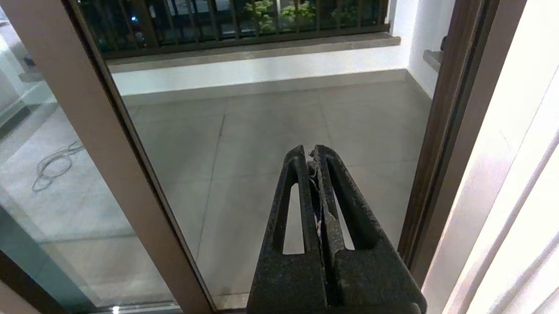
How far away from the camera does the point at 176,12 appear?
2158mm

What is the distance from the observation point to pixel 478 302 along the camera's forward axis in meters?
0.647

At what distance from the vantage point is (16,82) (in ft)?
1.655

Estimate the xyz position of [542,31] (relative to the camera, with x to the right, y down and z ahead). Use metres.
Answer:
(0.329, -0.157, 0.395)

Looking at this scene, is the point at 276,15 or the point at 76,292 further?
the point at 276,15

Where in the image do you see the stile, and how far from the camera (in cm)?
(90, 134), 57.3 cm

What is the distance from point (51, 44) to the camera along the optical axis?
478mm

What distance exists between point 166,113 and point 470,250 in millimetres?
1890

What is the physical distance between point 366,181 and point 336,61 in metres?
1.031

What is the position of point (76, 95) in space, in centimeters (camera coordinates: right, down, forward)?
(-32.9, -10.0, 52.7)

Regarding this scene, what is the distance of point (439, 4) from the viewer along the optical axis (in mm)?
1764

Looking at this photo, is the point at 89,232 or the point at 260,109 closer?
the point at 89,232

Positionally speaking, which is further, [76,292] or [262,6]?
[262,6]

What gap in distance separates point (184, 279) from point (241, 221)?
0.528 meters

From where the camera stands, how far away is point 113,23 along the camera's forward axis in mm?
2184

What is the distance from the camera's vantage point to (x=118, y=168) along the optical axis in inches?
24.56

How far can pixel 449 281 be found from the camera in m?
0.715

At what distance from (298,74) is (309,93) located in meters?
0.236
